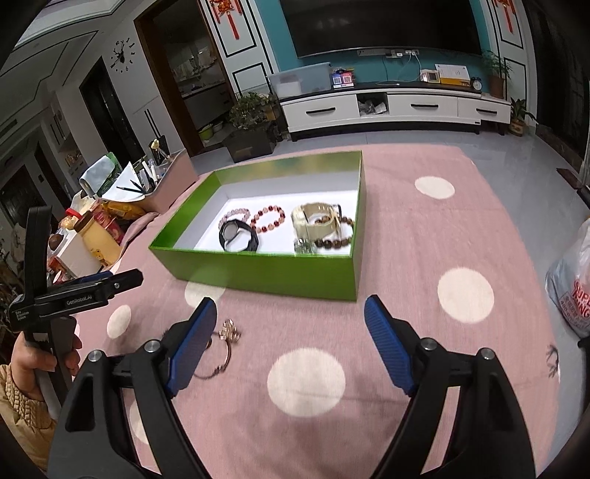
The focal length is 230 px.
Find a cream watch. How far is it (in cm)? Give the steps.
Pixel: (310, 231)
Endpoints: (293, 225), (339, 217)
Size in the image = √((339 − 293)² + (225 − 217)²) = 47 px
Actual size ≈ 5.8 cm
Depth = focal length × actual size / size in the image = 230 × 5.8 / 47 = 28.4 cm
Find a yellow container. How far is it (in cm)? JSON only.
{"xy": [97, 238], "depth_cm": 38.4}
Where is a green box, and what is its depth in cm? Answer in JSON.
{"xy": [328, 276], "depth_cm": 20.2}
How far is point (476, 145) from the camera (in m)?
1.17
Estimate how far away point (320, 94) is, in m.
1.46
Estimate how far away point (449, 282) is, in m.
0.20
